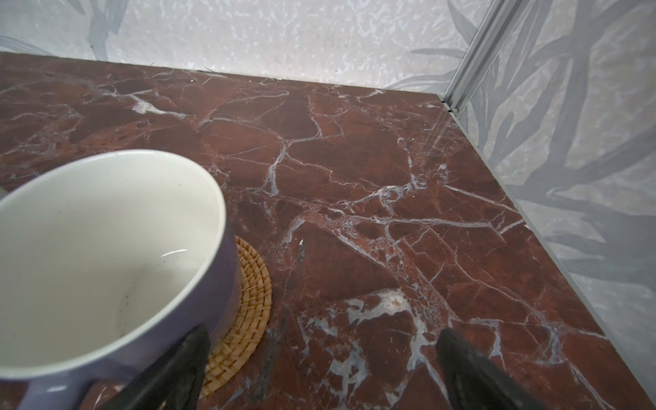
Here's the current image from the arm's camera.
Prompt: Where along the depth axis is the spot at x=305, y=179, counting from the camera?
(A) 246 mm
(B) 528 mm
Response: (A)

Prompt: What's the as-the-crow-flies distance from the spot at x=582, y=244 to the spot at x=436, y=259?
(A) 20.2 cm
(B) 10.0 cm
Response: (A)

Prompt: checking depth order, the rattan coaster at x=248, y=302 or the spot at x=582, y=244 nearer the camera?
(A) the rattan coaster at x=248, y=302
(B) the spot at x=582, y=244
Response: (A)

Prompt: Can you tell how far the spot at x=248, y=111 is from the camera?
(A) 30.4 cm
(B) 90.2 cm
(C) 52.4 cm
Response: (A)

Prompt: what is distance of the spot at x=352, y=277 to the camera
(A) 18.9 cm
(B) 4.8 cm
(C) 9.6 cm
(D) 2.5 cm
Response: (A)

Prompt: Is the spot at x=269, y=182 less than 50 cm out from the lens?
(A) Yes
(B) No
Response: (A)

